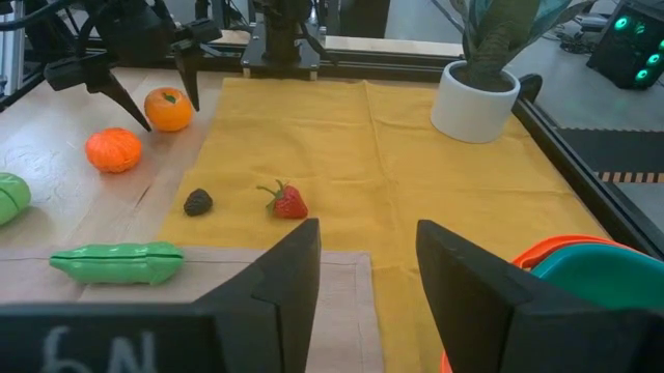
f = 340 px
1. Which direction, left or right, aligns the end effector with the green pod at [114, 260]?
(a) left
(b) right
(a) left
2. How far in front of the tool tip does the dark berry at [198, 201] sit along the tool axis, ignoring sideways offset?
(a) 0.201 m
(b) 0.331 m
(a) 0.201 m
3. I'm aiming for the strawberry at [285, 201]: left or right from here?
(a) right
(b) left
(b) left
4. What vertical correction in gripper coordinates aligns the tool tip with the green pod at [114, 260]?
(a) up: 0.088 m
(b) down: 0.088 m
(b) down: 0.088 m
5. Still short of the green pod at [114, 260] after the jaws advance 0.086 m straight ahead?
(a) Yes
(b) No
(a) Yes
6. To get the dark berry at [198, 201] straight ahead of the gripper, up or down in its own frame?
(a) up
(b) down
(b) down
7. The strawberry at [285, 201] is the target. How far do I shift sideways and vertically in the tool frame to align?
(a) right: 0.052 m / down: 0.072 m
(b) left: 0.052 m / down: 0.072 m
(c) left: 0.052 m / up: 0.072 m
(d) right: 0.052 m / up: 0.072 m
(b) left: 0.052 m / down: 0.072 m
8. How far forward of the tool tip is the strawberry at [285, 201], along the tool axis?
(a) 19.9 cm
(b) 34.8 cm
(a) 19.9 cm
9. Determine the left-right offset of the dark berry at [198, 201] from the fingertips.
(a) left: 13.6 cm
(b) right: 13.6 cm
(a) left: 13.6 cm
